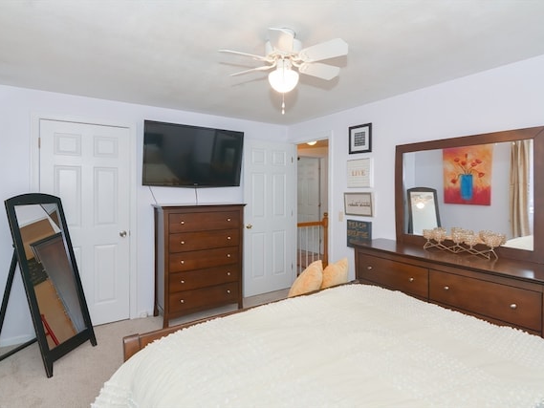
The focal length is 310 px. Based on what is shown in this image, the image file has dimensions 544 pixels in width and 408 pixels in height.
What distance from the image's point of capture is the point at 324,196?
659cm

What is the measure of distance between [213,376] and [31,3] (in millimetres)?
1939

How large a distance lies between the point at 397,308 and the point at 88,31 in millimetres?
2354

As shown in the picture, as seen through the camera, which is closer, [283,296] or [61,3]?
[61,3]

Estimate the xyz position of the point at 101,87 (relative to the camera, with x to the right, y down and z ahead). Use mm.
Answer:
(-1538, -1054, 2809)

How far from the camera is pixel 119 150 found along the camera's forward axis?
330 cm

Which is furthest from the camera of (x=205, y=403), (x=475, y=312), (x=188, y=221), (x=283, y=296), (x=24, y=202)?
(x=283, y=296)

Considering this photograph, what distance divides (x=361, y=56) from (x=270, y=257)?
2793mm

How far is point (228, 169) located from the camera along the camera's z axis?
382 centimetres

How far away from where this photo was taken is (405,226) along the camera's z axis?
117 inches

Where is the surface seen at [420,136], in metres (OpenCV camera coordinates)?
(1.37, -0.63, 2.88)

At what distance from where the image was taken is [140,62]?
2.25 m

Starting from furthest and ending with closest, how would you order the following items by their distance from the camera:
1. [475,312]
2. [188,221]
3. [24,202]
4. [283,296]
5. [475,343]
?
[283,296]
[188,221]
[24,202]
[475,312]
[475,343]

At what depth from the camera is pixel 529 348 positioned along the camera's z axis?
128cm

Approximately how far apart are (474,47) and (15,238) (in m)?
3.55

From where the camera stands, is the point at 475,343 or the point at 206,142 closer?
the point at 475,343

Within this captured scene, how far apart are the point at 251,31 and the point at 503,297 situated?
2232 millimetres

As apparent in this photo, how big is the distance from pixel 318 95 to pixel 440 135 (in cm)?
115

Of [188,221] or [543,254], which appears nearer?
[543,254]

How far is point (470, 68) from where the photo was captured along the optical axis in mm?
2363

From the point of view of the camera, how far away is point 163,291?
10.4 feet

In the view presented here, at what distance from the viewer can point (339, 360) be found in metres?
1.18

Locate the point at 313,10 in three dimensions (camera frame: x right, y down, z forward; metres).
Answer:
(0.21, -0.98, 1.58)
